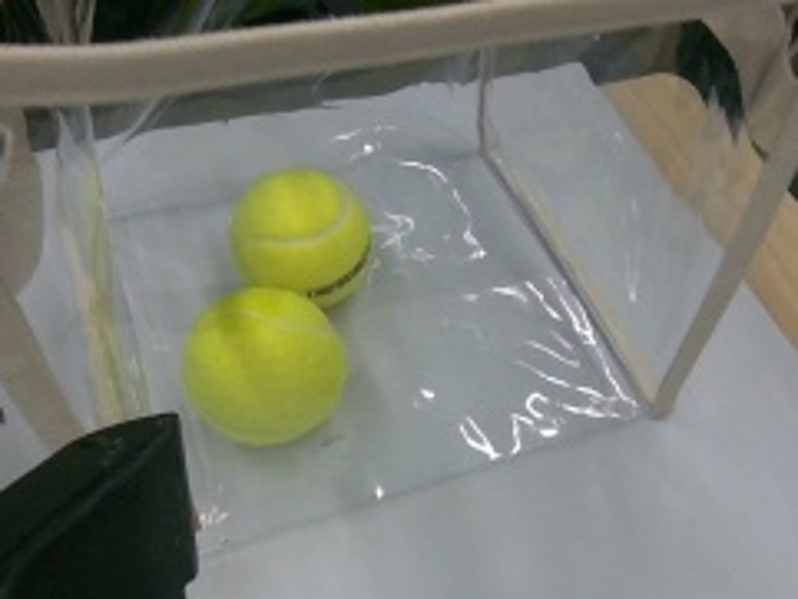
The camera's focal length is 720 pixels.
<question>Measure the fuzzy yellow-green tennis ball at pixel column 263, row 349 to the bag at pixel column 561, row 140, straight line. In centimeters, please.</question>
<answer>26.4</answer>
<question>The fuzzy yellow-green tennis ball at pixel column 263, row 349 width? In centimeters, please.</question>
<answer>6.3</answer>
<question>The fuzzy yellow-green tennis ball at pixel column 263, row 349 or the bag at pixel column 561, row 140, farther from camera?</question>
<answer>bag</answer>
